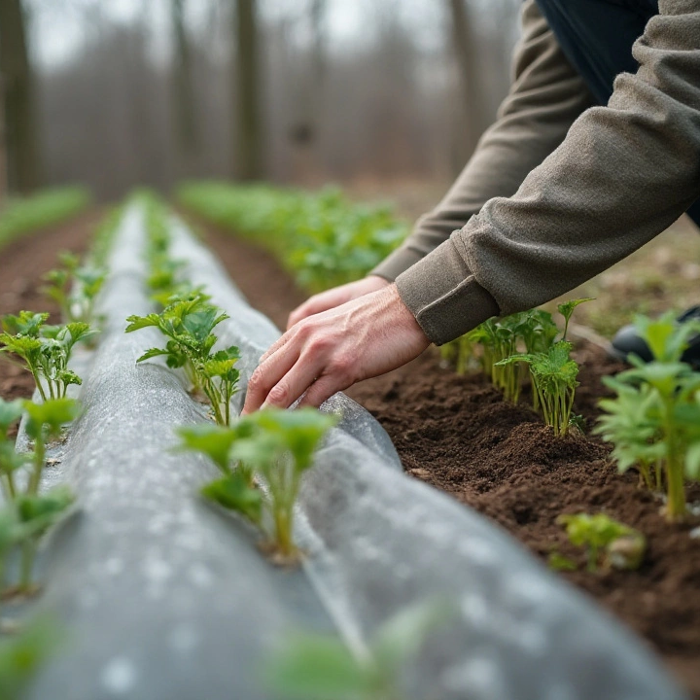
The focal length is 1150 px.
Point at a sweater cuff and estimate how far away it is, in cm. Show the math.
Pixel: (444, 294)
Endpoints: (417, 262), (472, 328)
Size in pixels = sqrt((472 - 417)^2 + (328 - 262)^2) = 86 px
True size ≈ 7.7 cm
Depth = focal length * true size / size in pixels = 1150 * 7.7 / 86 = 103.0 cm
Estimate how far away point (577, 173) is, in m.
1.026
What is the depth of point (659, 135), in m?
1.028
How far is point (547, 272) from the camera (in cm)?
104.2
